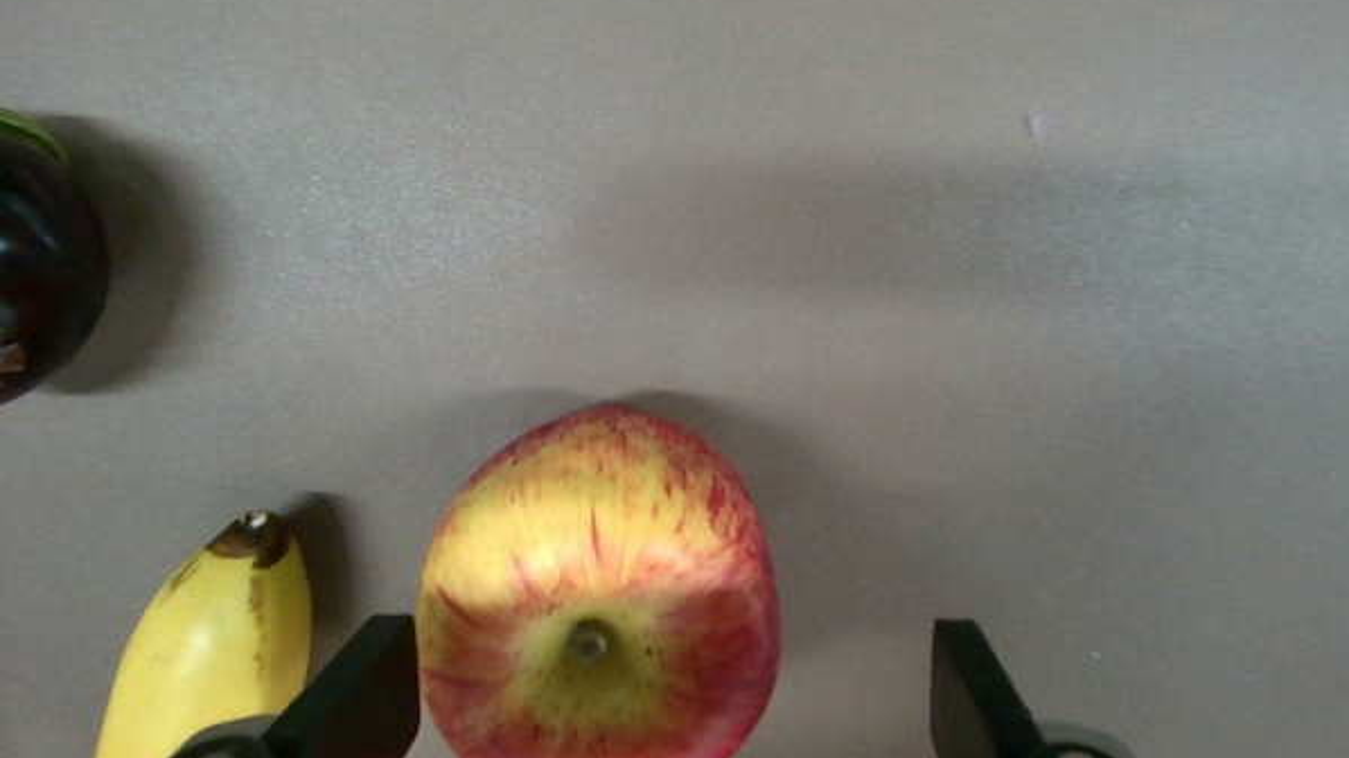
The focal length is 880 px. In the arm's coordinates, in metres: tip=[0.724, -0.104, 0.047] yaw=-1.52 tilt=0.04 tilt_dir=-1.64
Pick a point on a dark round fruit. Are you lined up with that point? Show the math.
Dark round fruit: at (34, 271)
Spot straight below the gripper: (674, 667)
Error right in the picture ≈ -0.120 m
Error up in the picture ≈ 0.076 m
Picture right, in the arm's axes = (cos(yaw), sin(yaw)) = (cos(-1.52), sin(-1.52)) = (0.051, -0.999)
Picture up, in the arm's axes = (-sin(yaw), cos(yaw)) = (0.999, 0.051)
Move = error right × picture right + error up × picture up = -0.120 × (0.051, -0.999) + 0.076 × (0.999, 0.051) = (0.070, 0.124) m
Goal = tip + move = (0.724, -0.104) + (0.070, 0.124) = (0.794, 0.020) m
Distance to move = √(0.070² + 0.124²) = 0.142 m
Lined up (within 0.02 m)? 0.142 ≥ 0.02, so no
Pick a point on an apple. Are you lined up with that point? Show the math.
Apple: at (598, 612)
Spot straight below the gripper: (674, 667)
Error right in the picture ≈ -0.012 m
Error up in the picture ≈ 0.015 m
Picture right, in the arm's axes = (cos(yaw), sin(yaw)) = (cos(-1.52), sin(-1.52)) = (0.051, -0.999)
Picture up, in the arm's axes = (-sin(yaw), cos(yaw)) = (0.999, 0.051)
Move = error right × picture right + error up × picture up = -0.012 × (0.051, -0.999) + 0.015 × (0.999, 0.051) = (0.014, 0.013) m
Goal = tip + move = (0.724, -0.104) + (0.014, 0.013) = (0.738, -0.091) m
Distance to move = √(0.014² + 0.013²) = 0.019 m
Lined up (within 0.02 m)? 0.019 < 0.02, so yes
